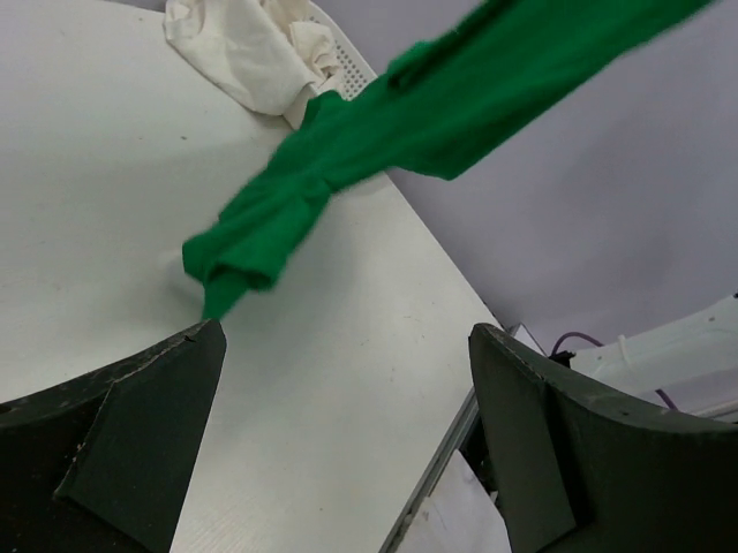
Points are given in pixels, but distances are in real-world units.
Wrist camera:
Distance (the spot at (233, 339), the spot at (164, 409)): 33.8cm
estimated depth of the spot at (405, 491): 48.0cm
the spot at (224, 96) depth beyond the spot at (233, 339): 19.4cm
